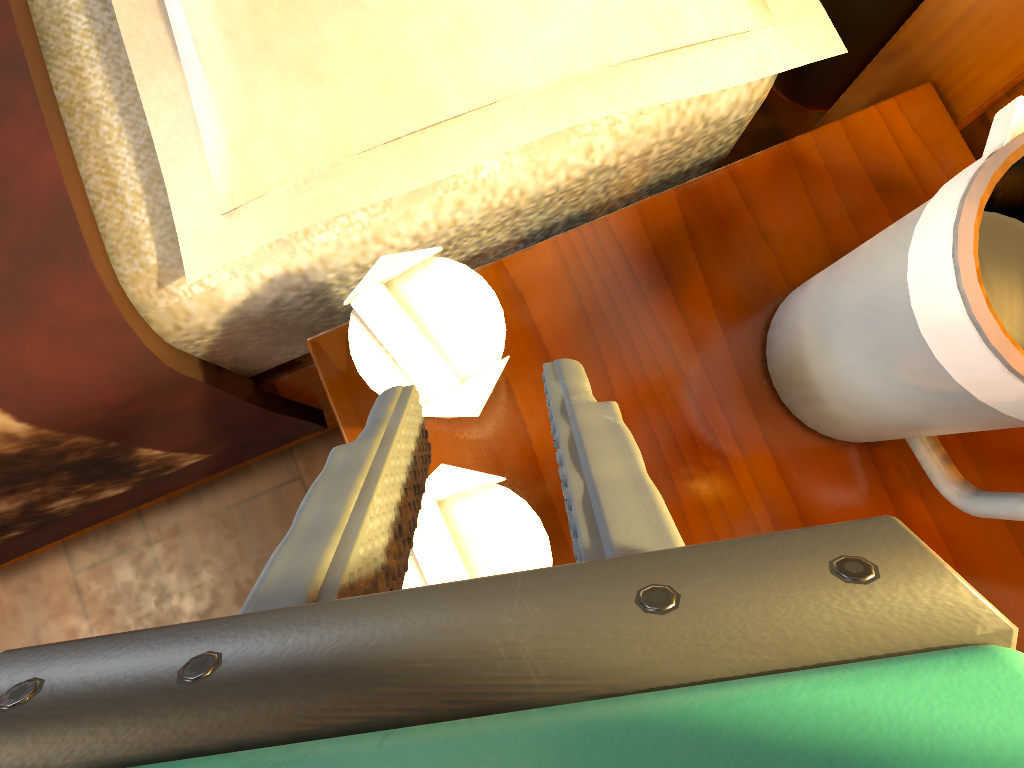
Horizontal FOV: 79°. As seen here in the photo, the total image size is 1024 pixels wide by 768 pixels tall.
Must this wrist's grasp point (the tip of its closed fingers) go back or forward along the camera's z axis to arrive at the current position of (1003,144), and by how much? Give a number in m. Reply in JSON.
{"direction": "forward", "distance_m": 0.068}

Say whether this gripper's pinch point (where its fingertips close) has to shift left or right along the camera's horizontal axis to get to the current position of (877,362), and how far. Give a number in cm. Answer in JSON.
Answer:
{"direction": "right", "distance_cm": 19.0}

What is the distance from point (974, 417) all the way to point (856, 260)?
0.323ft

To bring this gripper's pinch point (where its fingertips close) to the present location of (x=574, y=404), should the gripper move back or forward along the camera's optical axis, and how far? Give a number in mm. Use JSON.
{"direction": "back", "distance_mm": 40}

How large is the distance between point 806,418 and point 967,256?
0.188 meters

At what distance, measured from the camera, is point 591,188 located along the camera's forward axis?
543mm

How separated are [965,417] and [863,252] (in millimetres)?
97

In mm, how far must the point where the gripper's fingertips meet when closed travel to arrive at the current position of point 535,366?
250

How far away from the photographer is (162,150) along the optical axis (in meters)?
0.422

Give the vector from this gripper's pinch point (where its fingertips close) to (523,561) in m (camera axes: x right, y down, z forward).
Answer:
(0.013, 0.079, 0.120)

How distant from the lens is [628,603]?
0.066 meters

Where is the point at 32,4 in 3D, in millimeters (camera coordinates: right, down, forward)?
(-372, -294, 482)

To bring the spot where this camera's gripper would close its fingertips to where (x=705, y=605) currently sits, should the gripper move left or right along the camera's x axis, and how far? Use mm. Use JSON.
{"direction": "right", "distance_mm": 28}

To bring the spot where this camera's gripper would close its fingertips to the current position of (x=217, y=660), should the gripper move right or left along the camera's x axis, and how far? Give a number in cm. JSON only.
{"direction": "left", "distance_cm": 2.5}

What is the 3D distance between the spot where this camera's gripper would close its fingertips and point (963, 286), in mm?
196

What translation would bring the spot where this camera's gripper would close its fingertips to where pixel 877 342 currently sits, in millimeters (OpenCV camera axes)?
(186, -28, 118)

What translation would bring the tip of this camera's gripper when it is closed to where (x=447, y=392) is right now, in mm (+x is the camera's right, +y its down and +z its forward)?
(-25, -4, 129)

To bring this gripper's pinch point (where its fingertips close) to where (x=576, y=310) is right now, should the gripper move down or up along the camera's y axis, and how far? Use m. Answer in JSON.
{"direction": "up", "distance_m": 0.060}

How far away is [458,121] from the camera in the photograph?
0.421 m

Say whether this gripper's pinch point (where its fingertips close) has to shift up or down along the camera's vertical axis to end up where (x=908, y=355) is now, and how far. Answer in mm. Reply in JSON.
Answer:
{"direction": "up", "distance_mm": 21}
